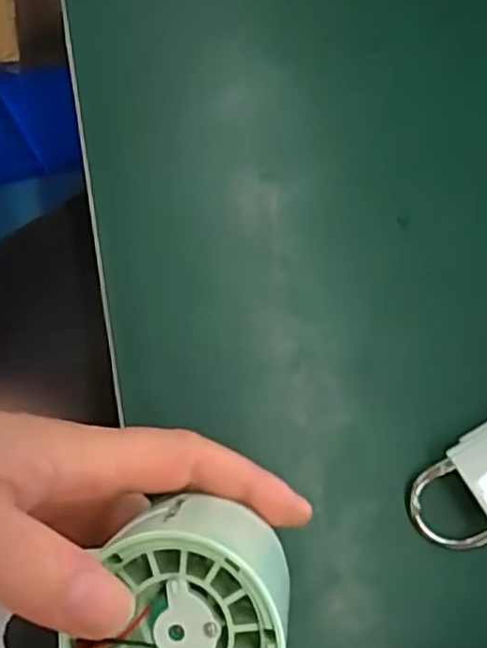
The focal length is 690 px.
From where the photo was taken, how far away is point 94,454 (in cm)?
22.2

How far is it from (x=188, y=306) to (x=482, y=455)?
0.428ft

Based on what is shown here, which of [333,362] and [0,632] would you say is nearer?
[0,632]

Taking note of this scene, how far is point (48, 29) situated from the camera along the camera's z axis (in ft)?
2.35

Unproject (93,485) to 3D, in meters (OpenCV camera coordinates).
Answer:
(-0.048, 0.051, 0.222)

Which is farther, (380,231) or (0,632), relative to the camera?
(380,231)

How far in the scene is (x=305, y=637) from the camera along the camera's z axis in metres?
0.27

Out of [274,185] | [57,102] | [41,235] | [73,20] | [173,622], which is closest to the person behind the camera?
[173,622]

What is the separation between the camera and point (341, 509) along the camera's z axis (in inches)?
11.08

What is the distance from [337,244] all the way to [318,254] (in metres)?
0.01

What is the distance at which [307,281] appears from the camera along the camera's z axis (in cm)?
29.9

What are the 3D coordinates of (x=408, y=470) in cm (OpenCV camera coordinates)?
(6.6, 5.9, 28.6)

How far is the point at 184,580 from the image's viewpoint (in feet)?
0.67

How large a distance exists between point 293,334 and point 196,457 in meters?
0.08

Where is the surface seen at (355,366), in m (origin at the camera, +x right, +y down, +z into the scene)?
(0.047, 0.018, 0.295)

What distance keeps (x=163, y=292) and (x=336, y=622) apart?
0.489 ft

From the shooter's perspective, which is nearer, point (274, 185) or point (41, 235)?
point (274, 185)

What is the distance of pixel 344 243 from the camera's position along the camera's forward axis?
30.4 cm

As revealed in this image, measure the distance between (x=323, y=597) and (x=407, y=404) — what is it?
84mm

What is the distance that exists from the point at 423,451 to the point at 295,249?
0.10 meters

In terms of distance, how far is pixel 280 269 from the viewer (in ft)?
0.97

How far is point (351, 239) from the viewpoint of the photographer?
30.4 cm

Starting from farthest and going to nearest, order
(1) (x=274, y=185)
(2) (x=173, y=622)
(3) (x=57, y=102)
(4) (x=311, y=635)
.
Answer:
(3) (x=57, y=102) → (1) (x=274, y=185) → (4) (x=311, y=635) → (2) (x=173, y=622)
